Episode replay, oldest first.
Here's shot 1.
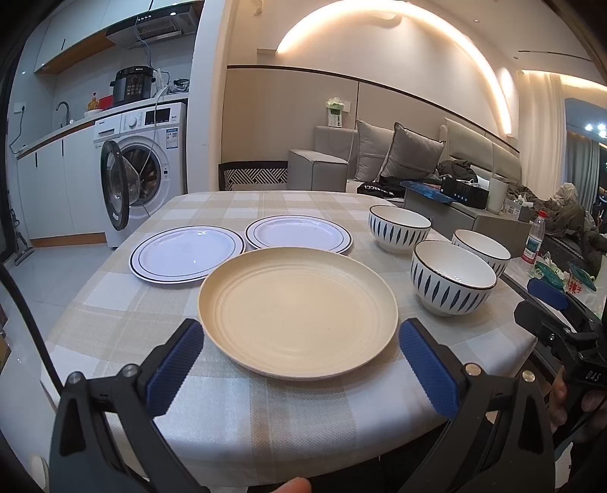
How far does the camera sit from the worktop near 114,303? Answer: It's 20.7 centimetres away.
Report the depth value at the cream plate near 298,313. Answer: Approximately 22.9 centimetres.
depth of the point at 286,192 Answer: 71.7 centimetres, roughly.
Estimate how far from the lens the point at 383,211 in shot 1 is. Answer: I'd say 42.6 centimetres.
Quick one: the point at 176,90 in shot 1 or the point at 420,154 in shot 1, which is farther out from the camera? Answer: I think the point at 420,154 in shot 1.
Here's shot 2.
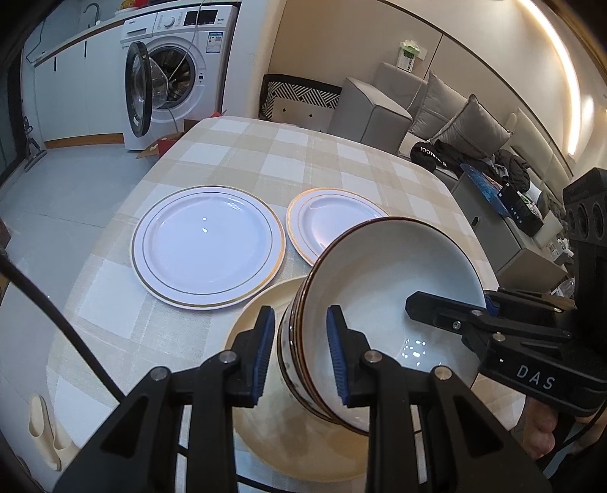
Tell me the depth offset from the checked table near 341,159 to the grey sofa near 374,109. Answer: The gap is 27.1 centimetres.
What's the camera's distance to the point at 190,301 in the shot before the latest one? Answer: About 23.6 centimetres from the camera.
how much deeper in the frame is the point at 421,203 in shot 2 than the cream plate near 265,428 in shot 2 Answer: I'd say 30.3 centimetres.
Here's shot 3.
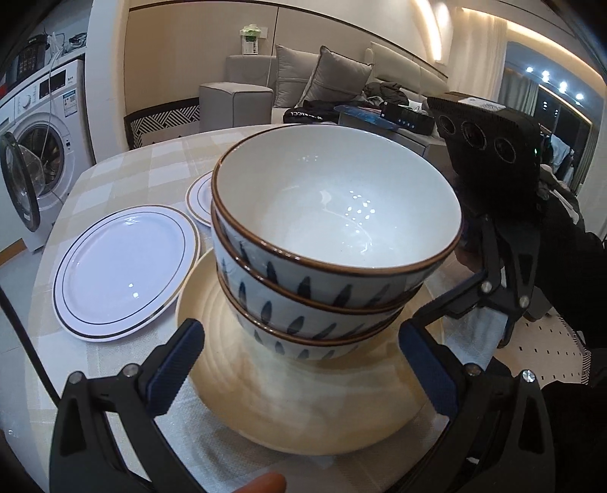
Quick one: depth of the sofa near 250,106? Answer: Close to 78.8 centimetres.
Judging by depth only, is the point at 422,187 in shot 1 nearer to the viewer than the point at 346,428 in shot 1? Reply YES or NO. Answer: NO
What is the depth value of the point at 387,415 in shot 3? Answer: I'd estimate 11.8 centimetres.
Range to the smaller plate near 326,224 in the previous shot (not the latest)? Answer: 32.3 centimetres, roughly.
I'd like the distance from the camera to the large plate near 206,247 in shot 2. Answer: That's 25.2 centimetres.
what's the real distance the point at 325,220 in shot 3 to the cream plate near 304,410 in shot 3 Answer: Straight line: 12.6 centimetres.
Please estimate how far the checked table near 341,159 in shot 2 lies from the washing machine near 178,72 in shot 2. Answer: Estimated: 99.2 centimetres.
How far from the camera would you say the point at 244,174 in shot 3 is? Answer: I'd say 11.9 centimetres.
